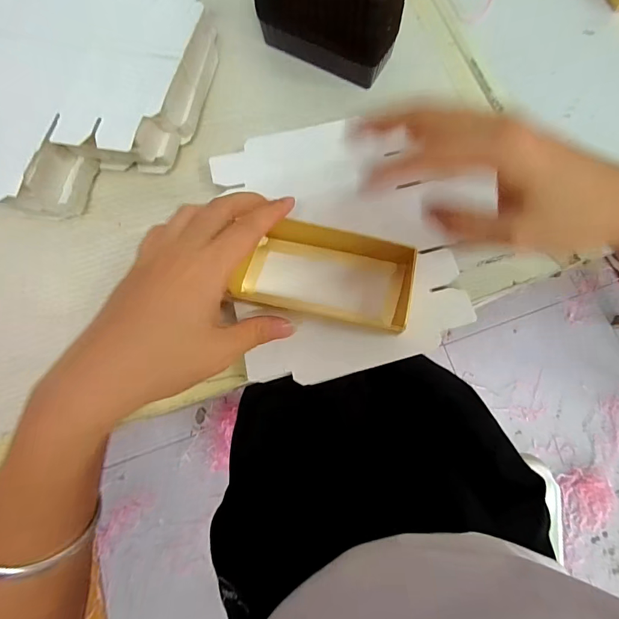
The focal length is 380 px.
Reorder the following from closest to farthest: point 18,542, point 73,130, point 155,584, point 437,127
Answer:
point 437,127, point 18,542, point 73,130, point 155,584

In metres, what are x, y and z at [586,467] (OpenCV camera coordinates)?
(0.657, 0.367, 0.890)

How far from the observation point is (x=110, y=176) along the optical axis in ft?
0.999

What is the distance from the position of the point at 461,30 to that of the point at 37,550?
1.581 ft

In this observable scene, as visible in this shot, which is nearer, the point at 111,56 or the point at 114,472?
the point at 111,56

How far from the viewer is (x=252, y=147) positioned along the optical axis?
0.966ft

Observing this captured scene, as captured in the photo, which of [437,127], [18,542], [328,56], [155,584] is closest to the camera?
[437,127]

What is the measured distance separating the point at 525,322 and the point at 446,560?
82.5cm

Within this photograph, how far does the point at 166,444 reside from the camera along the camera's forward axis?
3.178 ft

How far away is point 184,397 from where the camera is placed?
27.3 centimetres

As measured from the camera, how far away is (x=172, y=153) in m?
0.294

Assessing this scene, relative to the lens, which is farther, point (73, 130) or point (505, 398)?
point (505, 398)

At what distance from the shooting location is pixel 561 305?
3.188ft

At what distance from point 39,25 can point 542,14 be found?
43.2 centimetres

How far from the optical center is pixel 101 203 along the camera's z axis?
304mm

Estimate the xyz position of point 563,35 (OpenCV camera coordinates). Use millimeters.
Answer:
(242, -262, 314)

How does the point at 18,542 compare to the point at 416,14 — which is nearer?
the point at 18,542

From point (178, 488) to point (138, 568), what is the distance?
0.166 meters

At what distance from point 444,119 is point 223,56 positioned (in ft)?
0.834

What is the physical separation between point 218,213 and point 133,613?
102.9 cm

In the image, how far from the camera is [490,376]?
39.18 inches

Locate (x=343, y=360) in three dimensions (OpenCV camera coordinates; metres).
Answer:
(0.025, 0.032, 0.263)

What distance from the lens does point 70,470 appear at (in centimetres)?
19.6
